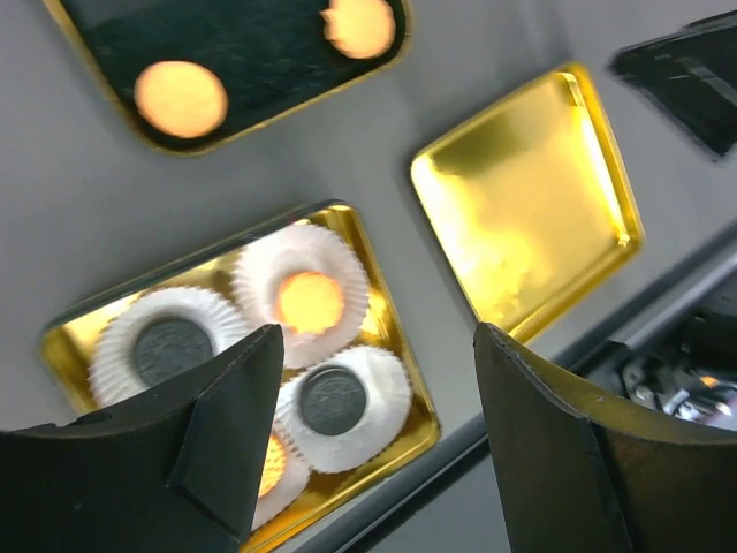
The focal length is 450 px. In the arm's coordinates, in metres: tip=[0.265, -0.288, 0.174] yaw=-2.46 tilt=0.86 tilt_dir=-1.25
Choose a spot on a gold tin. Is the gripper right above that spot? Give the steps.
Gold tin: pixel (104, 83)
Where the gripper would land: (294, 292)
Gap right in the picture: about -0.099 m
Gap up in the picture: about 0.115 m
Picture right, in the arm's axes = (cos(yaw), sin(yaw)) = (cos(-2.46), sin(-2.46)) = (-0.777, -0.630)
Picture up, in the arm's axes = (-sin(yaw), cos(yaw)) = (0.630, -0.777)
Move = gap right * picture right + gap up * picture up = -0.099 * (-0.777, -0.630) + 0.115 * (0.630, -0.777) = (0.149, -0.027) m
Goal = tip + move = (0.265, -0.288) + (0.149, -0.027) = (0.414, -0.315) m
Distance to move = sqrt(0.149^2 + (-0.027)^2) = 0.151 m
Lined up (within 0.02 m)? 0.151 >= 0.02, so no
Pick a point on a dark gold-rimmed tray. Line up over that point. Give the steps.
Dark gold-rimmed tray: pixel (274, 62)
Where the gripper would land: (294, 292)
Gap right in the picture: about -0.007 m
Gap up in the picture: about 0.140 m
Picture right, in the arm's axes = (cos(yaw), sin(yaw)) = (cos(-2.46), sin(-2.46)) = (-0.777, -0.630)
Picture up, in the arm's axes = (-sin(yaw), cos(yaw)) = (0.630, -0.777)
Move = gap right * picture right + gap up * picture up = -0.007 * (-0.777, -0.630) + 0.140 * (0.630, -0.777) = (0.094, -0.104) m
Goal = tip + move = (0.265, -0.288) + (0.094, -0.104) = (0.359, -0.392) m
Distance to move = sqrt(0.094^2 + (-0.104)^2) = 0.140 m
Lined up before moving (within 0.02 m)? 0.140 >= 0.02, so no
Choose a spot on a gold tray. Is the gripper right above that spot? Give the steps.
Gold tray: pixel (523, 189)
Where the gripper would land: (294, 292)
Gap right in the picture: about 0.188 m
Gap up in the picture: about 0.071 m
Picture right, in the arm's axes = (cos(yaw), sin(yaw)) = (cos(-2.46), sin(-2.46)) = (-0.777, -0.630)
Picture up, in the arm's axes = (-sin(yaw), cos(yaw)) = (0.630, -0.777)
Move = gap right * picture right + gap up * picture up = 0.188 * (-0.777, -0.630) + 0.071 * (0.630, -0.777) = (-0.101, -0.174) m
Goal = tip + move = (0.265, -0.288) + (-0.101, -0.174) = (0.164, -0.462) m
Distance to move = sqrt((-0.101)^2 + (-0.174)^2) = 0.201 m
Lined up (within 0.02 m)? 0.201 >= 0.02, so no
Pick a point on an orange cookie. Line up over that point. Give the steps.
Orange cookie: pixel (180, 97)
Where the gripper would land: (294, 292)
Gap right in the picture: about -0.062 m
Gap up in the picture: about 0.111 m
Picture right, in the arm's axes = (cos(yaw), sin(yaw)) = (cos(-2.46), sin(-2.46)) = (-0.777, -0.630)
Picture up, in the arm's axes = (-sin(yaw), cos(yaw)) = (0.630, -0.777)
Move = gap right * picture right + gap up * picture up = -0.062 * (-0.777, -0.630) + 0.111 * (0.630, -0.777) = (0.118, -0.047) m
Goal = tip + move = (0.265, -0.288) + (0.118, -0.047) = (0.383, -0.335) m
Distance to move = sqrt(0.118^2 + (-0.047)^2) = 0.127 m
Lined up before moving (within 0.02 m)? 0.127 >= 0.02, so no
